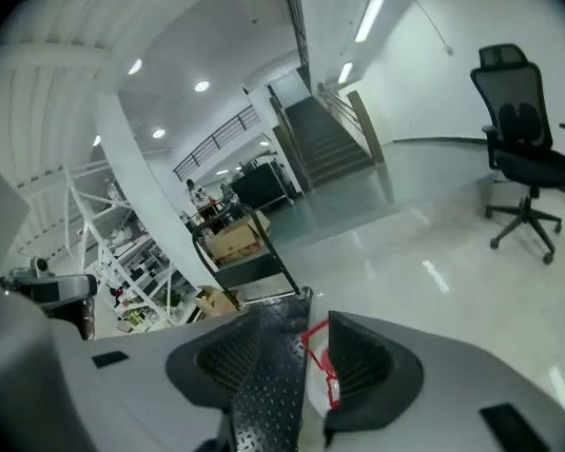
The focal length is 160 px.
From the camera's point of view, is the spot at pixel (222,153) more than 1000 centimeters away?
No
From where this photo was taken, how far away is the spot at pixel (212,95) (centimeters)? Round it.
About 538 centimeters
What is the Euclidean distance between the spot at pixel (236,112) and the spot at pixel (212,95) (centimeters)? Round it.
About 127 centimeters
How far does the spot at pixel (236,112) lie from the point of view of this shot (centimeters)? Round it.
About 594 centimeters
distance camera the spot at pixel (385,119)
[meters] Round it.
About 3.40 meters
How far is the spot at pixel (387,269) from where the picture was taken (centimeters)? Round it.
About 96 centimeters
